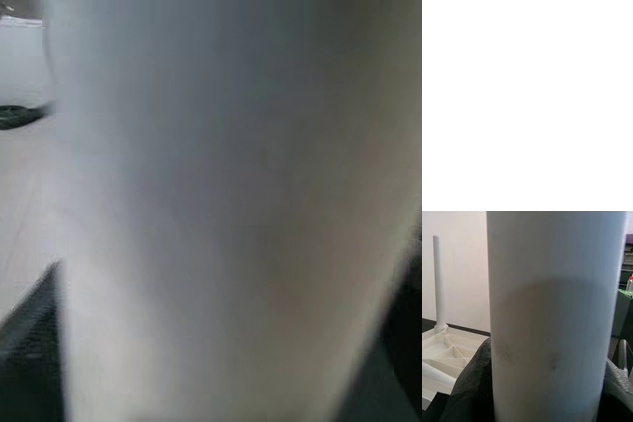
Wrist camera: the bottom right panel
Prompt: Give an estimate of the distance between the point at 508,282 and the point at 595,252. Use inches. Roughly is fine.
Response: about 1 inch

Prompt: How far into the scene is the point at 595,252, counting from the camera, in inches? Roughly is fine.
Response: about 2 inches

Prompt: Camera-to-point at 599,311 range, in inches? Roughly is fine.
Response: about 2 inches

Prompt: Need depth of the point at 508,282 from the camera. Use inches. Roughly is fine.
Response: about 2 inches

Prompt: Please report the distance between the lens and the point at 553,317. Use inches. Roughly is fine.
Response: about 2 inches

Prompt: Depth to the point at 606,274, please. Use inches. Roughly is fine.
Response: about 2 inches

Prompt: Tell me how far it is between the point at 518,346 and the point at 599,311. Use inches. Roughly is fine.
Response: about 1 inch

